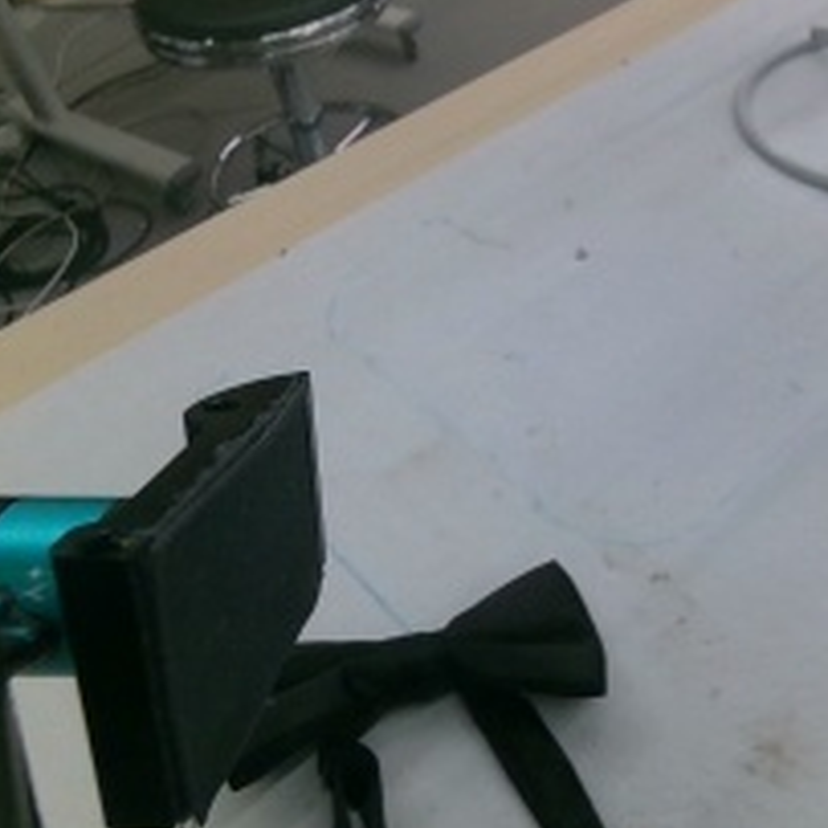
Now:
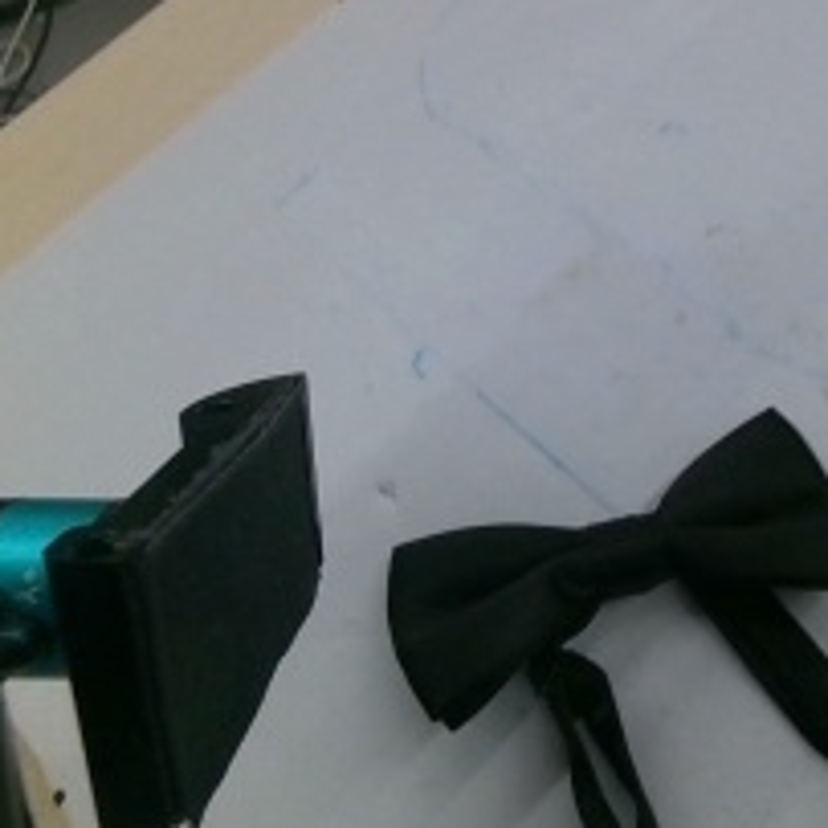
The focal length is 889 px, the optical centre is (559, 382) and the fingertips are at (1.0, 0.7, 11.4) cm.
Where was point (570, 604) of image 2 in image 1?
[358, 699]
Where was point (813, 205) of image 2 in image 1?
[613, 417]
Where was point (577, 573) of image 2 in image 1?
[367, 673]
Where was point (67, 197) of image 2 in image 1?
[32, 386]
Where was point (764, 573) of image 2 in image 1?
[524, 678]
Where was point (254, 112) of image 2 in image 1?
[195, 327]
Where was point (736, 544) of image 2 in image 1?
[504, 657]
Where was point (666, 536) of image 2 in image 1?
[447, 647]
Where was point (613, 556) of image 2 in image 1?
[400, 661]
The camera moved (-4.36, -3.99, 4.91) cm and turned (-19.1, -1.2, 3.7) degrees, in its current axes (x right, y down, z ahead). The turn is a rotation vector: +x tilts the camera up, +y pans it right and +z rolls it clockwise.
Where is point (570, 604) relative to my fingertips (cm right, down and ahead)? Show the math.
Match in image 1: (358, 699)
Lens distortion: small
Without the rotation = (358, 699) rotated by (19.1, 1.2, -3.7) degrees = (399, 400)
Parallax in y = 400 - 604 = -204 px
Pixels from centre = 400 - 382 = 18 px
Depth = (focal length * move down - pixels from centre * move ahead) / parallax = (889 * (-3.99) - 18 * 4.91) / (-204) = (-3547.11 - 88.38) / (-204) = -3635.49 / (-204) = 17.8 cm
Right of the camera = (x - centre x) * depth / focal length = (570 - 559) * 17.8 / 889 = 0.2 cm
Down from the camera = (y - centre y) * depth / focal length = (604 - 382) * 17.8 / 889 = 4.4 cm
Offset = (right, down, depth) - fingertips = (0.2, 4.4, 17.8) - (1.0, 0.7, 11.4) = (-0.8, 3.7, 6.4) cm
Between the fingers? no
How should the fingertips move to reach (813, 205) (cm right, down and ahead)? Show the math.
Match in image 1: (613, 417)
Lens distortion: small
Without the rotation = (613, 417) rotated by (19.1, 1.2, -3.7) degrees = (627, 108)
Parallax in x = 627 - 813 = -186 px
Pixels from centre = 627 - 559 = 68 px
Depth = (focal length * move right - pixels from centre * move ahead) / parallax = (889 * (-4.36) - 68 * 4.91) / (-186) = (-3876.04 - 333.88) / (-186) = -4209.92 / (-186) = 22.6 cm
Right of the camera = (x - centre x) * depth / focal length = (813 - 559) * 22.6 / 889 = 6.5 cm
Down from the camera = (y - centre y) * depth / focal length = (205 - 382) * 22.6 / 889 = -4.5 cm
Offset = (right, down, depth) - fingertips = (6.5, -4.5, 22.6) - (1.0, 0.7, 11.4) = (5.5, -5.2, 11.2) cm
Between the fingers? no
